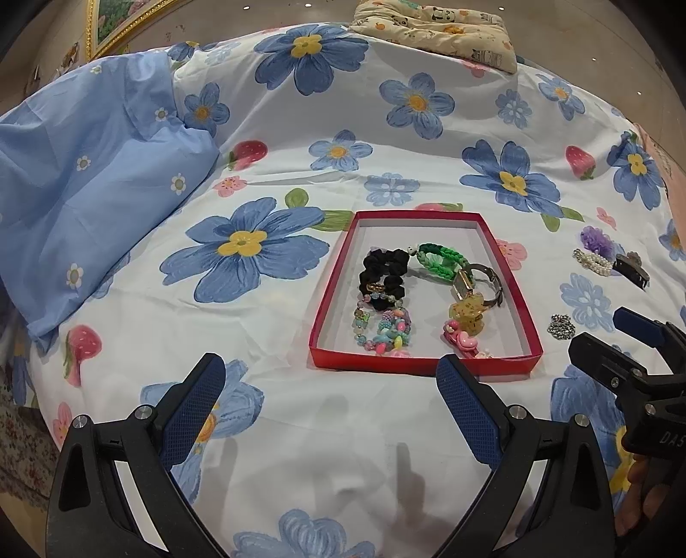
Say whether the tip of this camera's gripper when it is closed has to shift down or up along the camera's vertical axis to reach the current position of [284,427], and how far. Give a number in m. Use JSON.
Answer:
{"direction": "down", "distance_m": 0.058}

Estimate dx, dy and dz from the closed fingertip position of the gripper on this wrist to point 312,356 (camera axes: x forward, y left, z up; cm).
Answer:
(9.6, 1.6, -3.0)

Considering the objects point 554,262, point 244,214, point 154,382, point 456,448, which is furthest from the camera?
point 244,214

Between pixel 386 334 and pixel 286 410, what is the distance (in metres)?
0.119

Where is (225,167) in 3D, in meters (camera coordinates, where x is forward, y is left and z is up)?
(0.619, 0.281, 0.306)

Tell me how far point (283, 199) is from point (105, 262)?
38.0 cm

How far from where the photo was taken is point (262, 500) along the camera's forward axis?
0.117m

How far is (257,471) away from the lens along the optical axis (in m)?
0.130

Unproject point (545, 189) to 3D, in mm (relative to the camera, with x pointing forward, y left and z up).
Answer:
(459, -527, 228)

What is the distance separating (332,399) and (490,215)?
415mm

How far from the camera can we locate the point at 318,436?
5.73 inches

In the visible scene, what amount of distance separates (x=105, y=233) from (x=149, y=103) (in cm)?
45.6

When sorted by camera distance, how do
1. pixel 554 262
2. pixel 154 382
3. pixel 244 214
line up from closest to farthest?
pixel 154 382, pixel 554 262, pixel 244 214

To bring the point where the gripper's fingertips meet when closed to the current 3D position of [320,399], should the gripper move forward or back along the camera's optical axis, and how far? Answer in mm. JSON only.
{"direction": "forward", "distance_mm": 36}

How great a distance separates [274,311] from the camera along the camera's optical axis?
0.949 feet

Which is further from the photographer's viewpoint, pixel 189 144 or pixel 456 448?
pixel 189 144

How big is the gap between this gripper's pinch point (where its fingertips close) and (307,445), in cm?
6.8

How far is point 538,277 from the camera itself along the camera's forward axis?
0.281m

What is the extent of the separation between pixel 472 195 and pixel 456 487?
0.492 meters

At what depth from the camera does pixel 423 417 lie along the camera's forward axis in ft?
0.505

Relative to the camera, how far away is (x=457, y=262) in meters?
0.299

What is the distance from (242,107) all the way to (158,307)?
0.543 m

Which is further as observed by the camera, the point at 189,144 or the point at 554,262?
the point at 189,144

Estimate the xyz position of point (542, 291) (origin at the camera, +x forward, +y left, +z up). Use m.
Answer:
(0.263, -0.275, -0.012)

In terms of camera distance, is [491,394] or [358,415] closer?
[491,394]

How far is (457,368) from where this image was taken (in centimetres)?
9.5

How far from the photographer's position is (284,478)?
0.418ft
